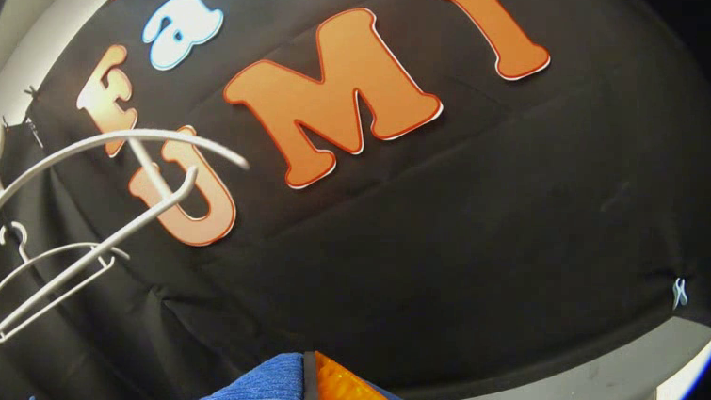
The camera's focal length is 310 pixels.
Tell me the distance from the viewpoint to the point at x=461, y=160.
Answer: 0.604m
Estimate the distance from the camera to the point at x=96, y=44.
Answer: 0.567m
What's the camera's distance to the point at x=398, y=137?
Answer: 0.599m
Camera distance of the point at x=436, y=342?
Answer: 0.794m
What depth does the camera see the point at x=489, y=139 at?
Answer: 0.584m
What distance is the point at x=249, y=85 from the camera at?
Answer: 0.584m
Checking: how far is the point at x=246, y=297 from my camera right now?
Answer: 0.778m
